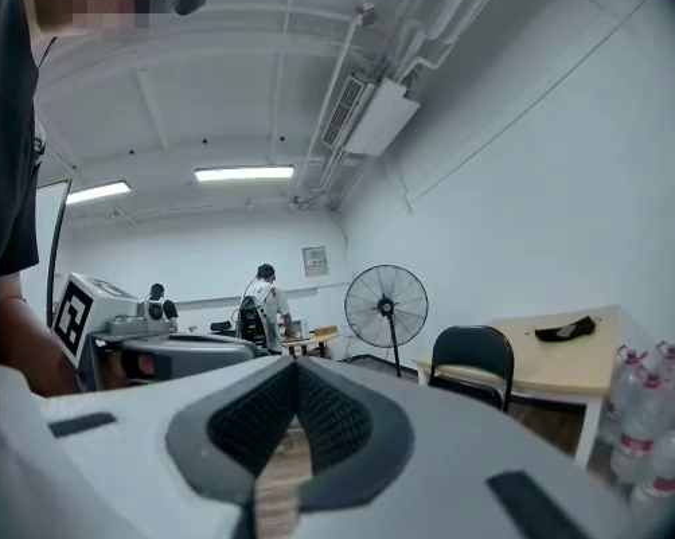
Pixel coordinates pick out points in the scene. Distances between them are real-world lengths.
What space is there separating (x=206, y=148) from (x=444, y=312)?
3809mm

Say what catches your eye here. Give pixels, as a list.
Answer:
- bench (551, 367)

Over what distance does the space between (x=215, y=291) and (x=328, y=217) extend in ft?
9.029

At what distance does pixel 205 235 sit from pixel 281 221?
1.531 m

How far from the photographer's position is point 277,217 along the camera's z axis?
3.864 meters

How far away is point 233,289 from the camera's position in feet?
10.800

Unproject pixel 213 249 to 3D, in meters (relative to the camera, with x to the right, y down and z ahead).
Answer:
(-2.258, -0.364, 3.241)

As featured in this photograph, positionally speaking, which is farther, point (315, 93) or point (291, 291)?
point (291, 291)

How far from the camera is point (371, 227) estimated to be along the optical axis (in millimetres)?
3397

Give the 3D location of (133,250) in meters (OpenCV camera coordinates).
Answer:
(-3.717, -0.324, 2.580)

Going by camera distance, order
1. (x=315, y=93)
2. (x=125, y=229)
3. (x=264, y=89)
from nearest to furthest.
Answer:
(x=264, y=89) → (x=315, y=93) → (x=125, y=229)

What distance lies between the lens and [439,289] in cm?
230.3

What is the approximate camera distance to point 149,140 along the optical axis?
1.707m

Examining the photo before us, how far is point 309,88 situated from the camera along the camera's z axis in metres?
1.942

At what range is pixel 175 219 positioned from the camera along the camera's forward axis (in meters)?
3.011

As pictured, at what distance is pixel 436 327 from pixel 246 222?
3.565 m

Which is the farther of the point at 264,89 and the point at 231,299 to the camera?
the point at 231,299

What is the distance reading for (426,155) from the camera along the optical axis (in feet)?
7.044
